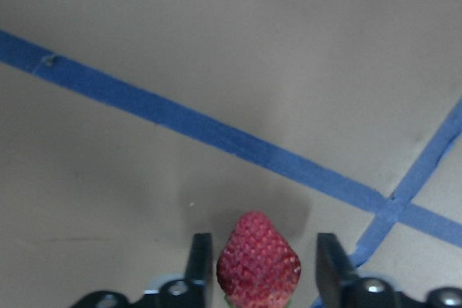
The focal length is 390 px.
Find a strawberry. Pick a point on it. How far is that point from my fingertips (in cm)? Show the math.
Where the fingertips would meet: pixel (264, 257), depth ≈ 15.9 cm
Strawberry: pixel (257, 267), depth ≈ 13.4 cm
Forward = object depth - fingertip depth = 13.4 - 15.9 = -2.5 cm
Right of the fingertips ≈ -0.4 cm
Down from the fingertips ≈ -0.3 cm
Distance = √(forward² + right² + down²) = √((-2.5)² + (-0.4)² + (-0.3)²) = 2.5 cm
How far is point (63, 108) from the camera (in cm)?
13.1
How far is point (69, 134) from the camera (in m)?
0.135
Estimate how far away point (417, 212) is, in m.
0.161
